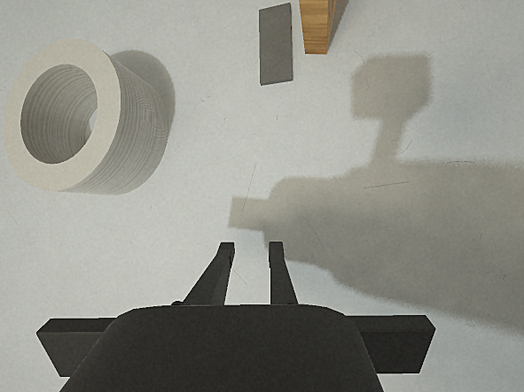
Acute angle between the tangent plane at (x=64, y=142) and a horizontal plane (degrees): 90 degrees
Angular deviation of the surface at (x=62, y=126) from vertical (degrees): 0 degrees
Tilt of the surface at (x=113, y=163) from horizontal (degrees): 90 degrees
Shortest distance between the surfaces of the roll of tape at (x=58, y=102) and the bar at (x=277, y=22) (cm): 8.9 cm
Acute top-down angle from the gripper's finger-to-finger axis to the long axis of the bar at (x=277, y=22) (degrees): 89 degrees
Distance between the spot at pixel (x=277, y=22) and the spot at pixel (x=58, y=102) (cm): 19.8 cm
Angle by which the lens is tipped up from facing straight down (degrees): 16 degrees
